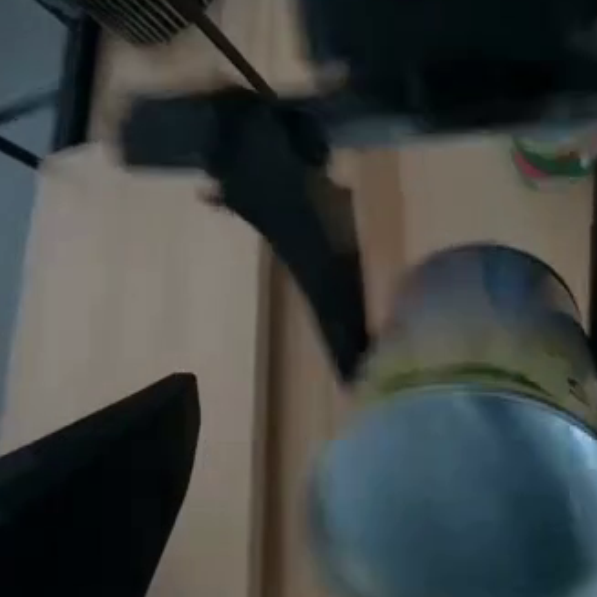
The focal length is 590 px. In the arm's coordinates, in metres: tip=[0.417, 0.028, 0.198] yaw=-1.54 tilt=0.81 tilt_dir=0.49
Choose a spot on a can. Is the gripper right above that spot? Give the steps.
Can: pixel (481, 519)
Where the gripper would land: (423, 410)
Error right in the image ≈ 0.010 m
Error up in the image ≈ -0.019 m
Image right, in the arm's axes = (cos(yaw), sin(yaw)) = (cos(-1.54), sin(-1.54)) = (0.031, -1.000)
Image up, in the arm's axes = (-sin(yaw), cos(yaw)) = (1.000, 0.031)
Move = error right × image right + error up × image up = 0.010 × (0.031, -1.000) + (-0.019) × (1.000, 0.031) = (-0.019, -0.011) m
Goal = tip + move = (0.417, 0.028) + (-0.019, -0.011) = (0.398, 0.017) m
Distance to move = √((-0.019)² + (-0.011)²) = 0.022 m
Lined up (within 0.02 m)? 0.022 ≥ 0.02, so no
